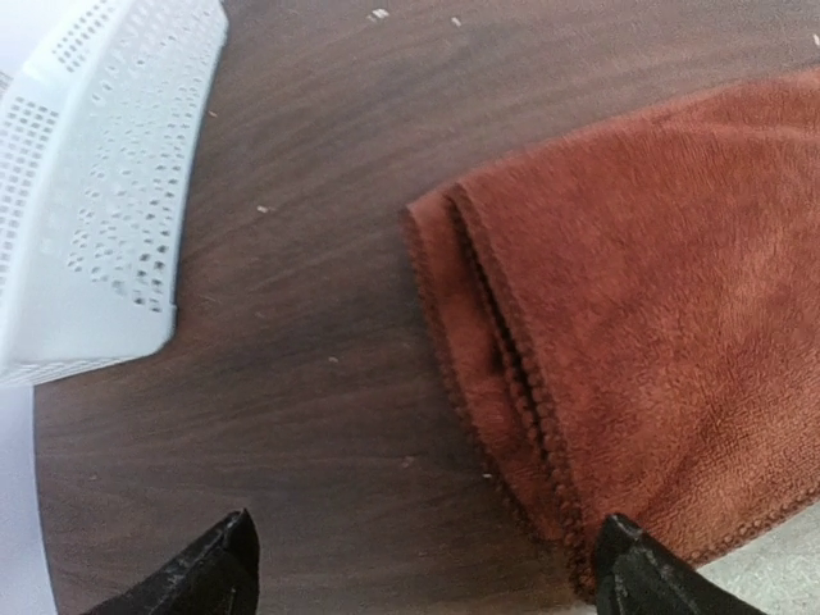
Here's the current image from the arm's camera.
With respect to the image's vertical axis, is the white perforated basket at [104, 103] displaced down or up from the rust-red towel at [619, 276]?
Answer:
up
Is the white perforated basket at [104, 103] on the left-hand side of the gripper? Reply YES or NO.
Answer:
YES
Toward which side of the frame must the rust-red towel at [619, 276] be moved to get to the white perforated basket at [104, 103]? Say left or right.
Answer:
left
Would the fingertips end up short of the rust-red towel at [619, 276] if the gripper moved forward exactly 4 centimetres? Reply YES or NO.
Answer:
YES
